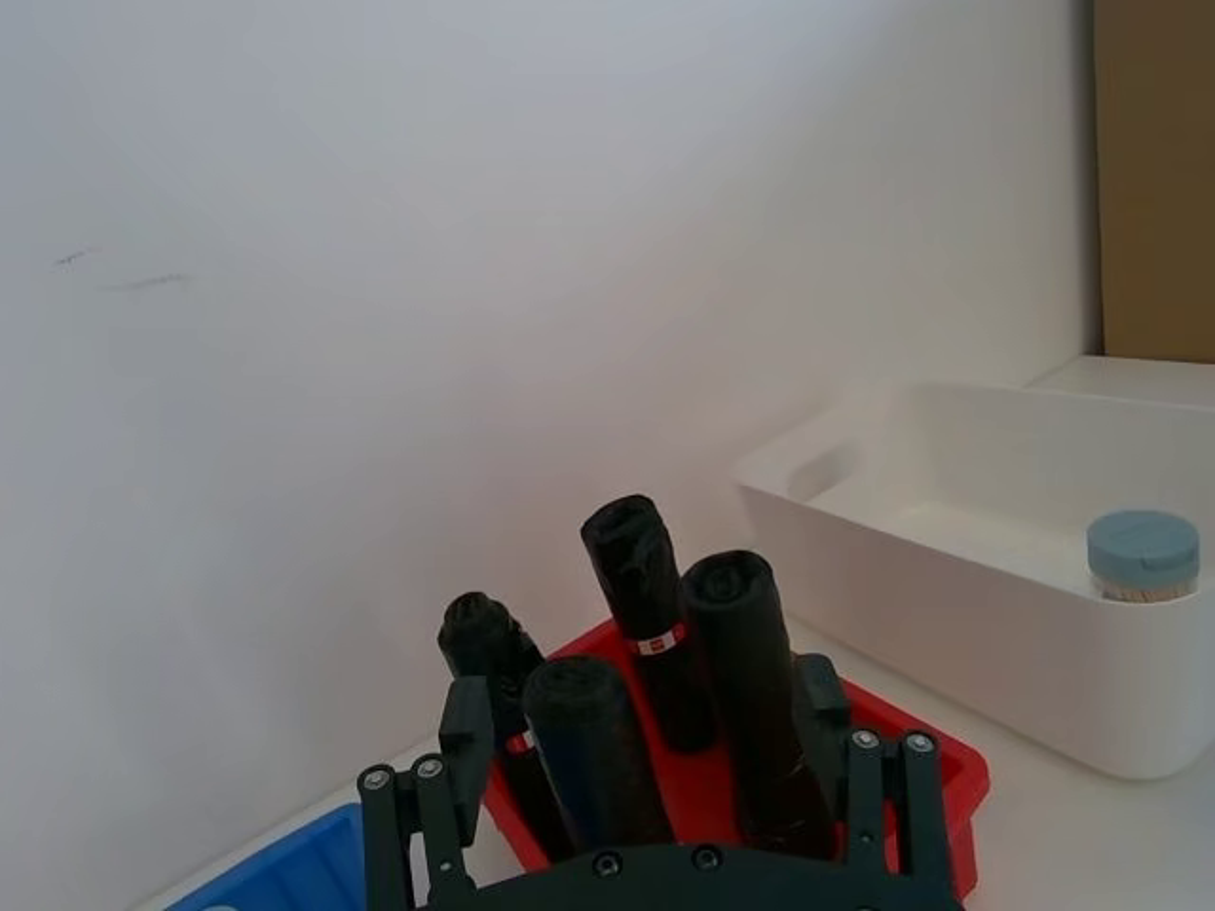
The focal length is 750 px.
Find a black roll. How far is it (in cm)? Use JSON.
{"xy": [627, 539], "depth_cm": 39.0}
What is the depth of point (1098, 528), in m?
0.408
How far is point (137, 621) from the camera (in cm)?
42.9
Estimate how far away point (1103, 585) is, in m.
0.399
